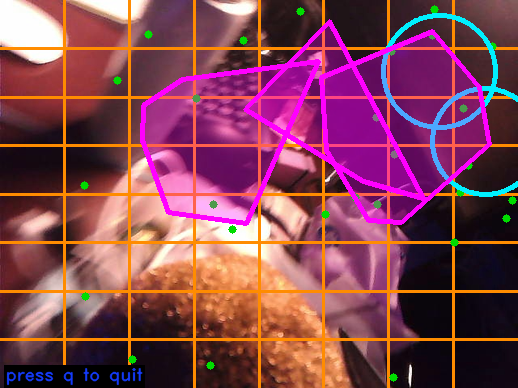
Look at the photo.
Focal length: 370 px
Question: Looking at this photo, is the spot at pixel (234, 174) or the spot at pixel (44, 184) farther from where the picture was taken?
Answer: the spot at pixel (234, 174)

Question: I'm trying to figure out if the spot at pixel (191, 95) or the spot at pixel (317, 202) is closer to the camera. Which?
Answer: the spot at pixel (191, 95)

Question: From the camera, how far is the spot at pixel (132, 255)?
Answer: 24.2 centimetres

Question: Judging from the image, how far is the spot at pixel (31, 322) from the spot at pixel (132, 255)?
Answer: 8.1 centimetres

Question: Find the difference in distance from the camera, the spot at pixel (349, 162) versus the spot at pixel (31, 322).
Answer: 40.8 centimetres

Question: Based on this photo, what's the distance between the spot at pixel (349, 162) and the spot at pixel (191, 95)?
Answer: 32.5 centimetres

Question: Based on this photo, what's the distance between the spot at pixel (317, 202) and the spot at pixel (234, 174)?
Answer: 15.2 centimetres

